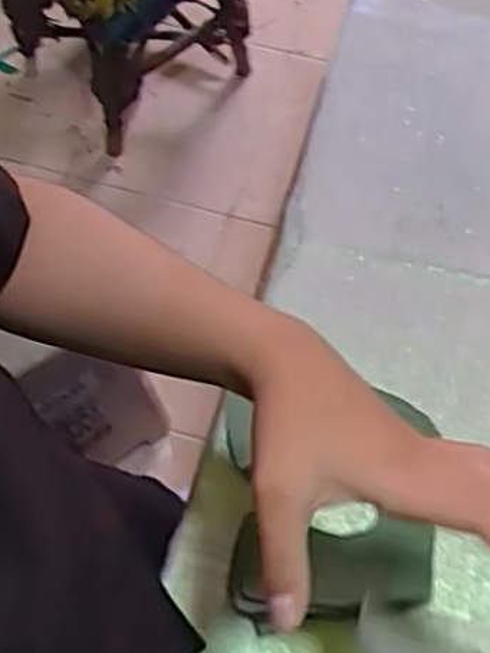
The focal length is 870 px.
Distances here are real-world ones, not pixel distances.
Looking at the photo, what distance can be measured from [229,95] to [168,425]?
721mm

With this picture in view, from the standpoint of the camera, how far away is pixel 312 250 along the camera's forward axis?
0.70 m

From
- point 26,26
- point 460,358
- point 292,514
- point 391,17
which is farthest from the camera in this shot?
point 26,26

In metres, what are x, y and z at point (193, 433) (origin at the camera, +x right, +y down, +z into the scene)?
(-0.082, 0.170, 1.432)

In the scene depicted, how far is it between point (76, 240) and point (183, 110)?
1.36 m

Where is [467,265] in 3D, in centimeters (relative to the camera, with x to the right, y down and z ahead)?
(17.8, -4.9, 68.9)

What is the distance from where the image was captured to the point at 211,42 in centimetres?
167.8

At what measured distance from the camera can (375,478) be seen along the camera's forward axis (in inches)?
14.16

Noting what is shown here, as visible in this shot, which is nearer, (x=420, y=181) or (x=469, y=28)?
(x=420, y=181)

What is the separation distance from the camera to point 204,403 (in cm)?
141.3

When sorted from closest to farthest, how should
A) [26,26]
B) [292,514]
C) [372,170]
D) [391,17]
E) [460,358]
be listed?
[292,514], [460,358], [372,170], [391,17], [26,26]

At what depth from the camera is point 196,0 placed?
1.51m

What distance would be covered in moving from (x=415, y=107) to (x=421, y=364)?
25.1cm

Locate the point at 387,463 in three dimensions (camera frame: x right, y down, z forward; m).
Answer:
(0.059, 0.056, 0.367)

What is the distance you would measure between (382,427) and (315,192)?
0.37 meters

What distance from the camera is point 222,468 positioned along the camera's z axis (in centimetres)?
62.2

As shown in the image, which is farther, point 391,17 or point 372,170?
point 391,17

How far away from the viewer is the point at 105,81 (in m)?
1.49

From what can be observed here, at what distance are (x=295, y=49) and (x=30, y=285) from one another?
1468mm

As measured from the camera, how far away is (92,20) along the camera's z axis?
54.38 inches

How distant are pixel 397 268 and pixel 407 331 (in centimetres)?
5.3

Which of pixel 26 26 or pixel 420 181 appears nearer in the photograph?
pixel 420 181

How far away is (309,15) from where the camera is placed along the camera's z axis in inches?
70.72
